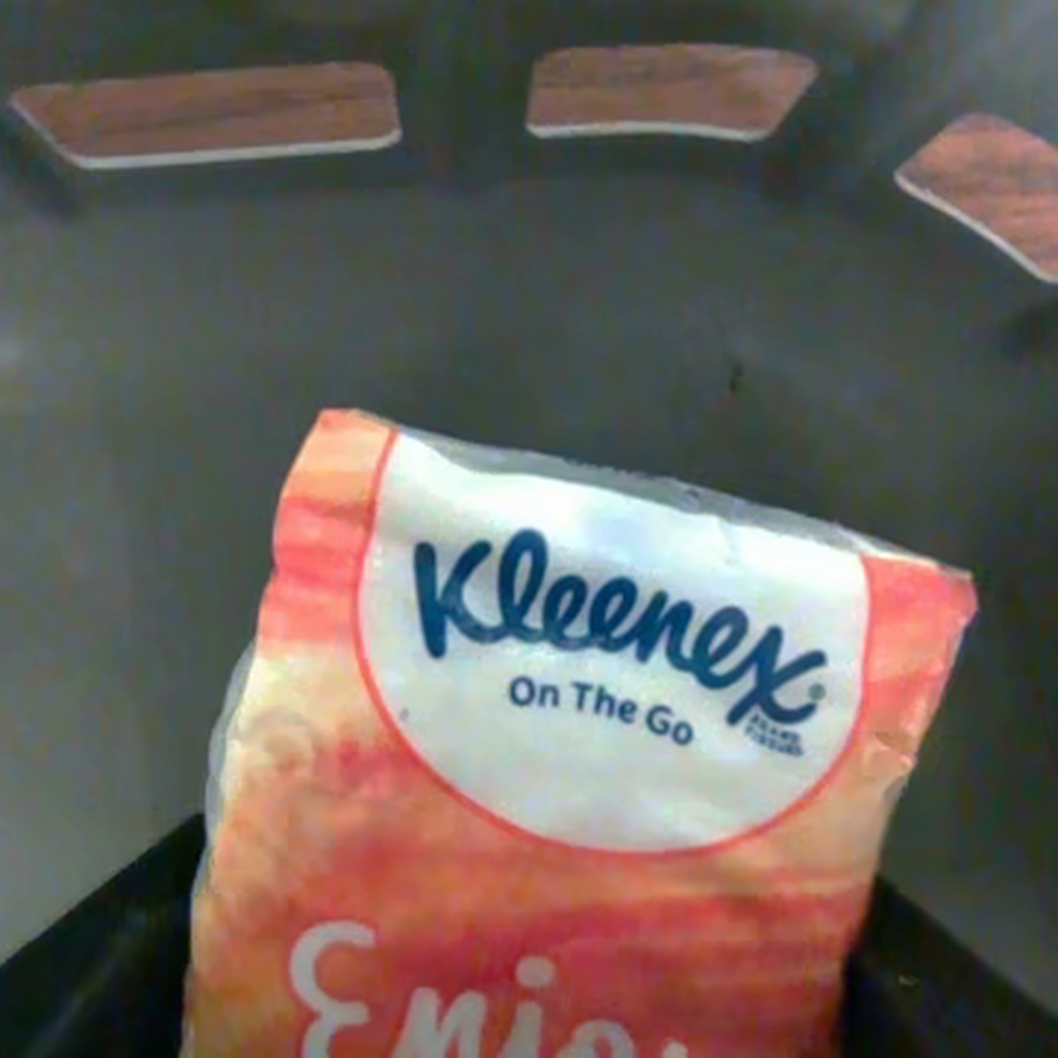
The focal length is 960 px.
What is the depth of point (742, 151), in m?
0.077
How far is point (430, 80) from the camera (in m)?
0.067
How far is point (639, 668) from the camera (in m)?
0.062
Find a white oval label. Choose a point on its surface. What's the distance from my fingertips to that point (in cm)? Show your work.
Where the fingertips would meet: pixel (474, 867), depth ≈ 9.5 cm
White oval label: pixel (609, 636), depth ≈ 6.2 cm
Ahead = object depth − fingertip depth = 6.2 − 9.5 = -3.3 cm
Right of the fingertips ≈ 0.9 cm
Down from the fingertips ≈ -2.7 cm
Distance = √(ahead² + right² + down²) = √((-3.3)² + 0.9² + (-2.7)²) = 4.4 cm
